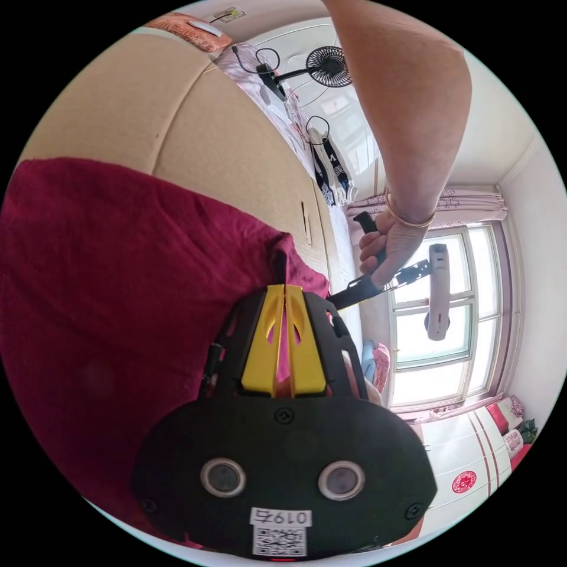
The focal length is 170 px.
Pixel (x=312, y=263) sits 54 cm from the camera.
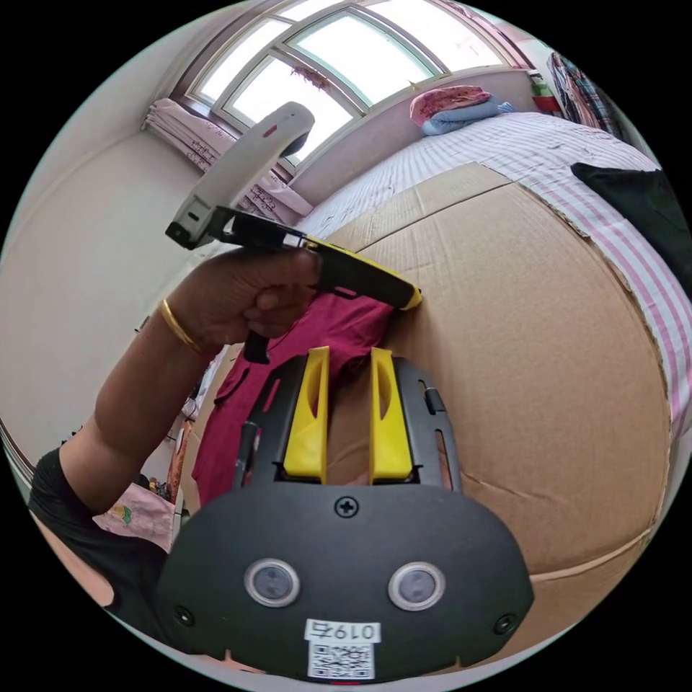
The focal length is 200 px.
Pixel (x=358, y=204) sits 118 cm from the camera.
